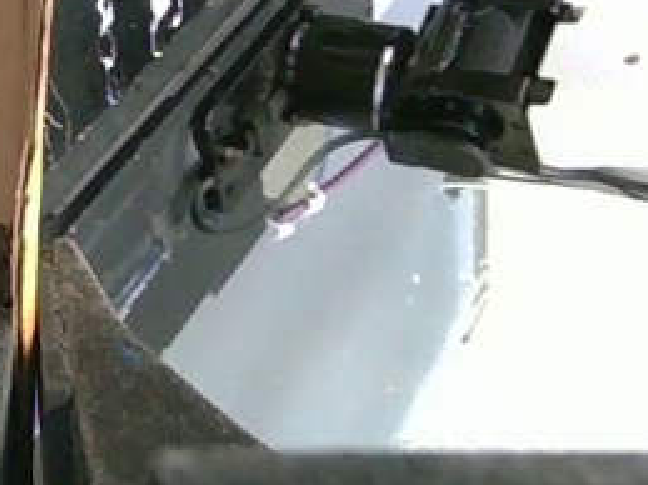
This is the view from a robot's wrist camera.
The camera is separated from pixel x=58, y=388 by 0.089 metres.
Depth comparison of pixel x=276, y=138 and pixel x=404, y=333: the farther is pixel x=404, y=333.
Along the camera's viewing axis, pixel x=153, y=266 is 0.547 metres out.
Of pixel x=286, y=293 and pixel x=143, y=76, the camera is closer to pixel x=143, y=76.
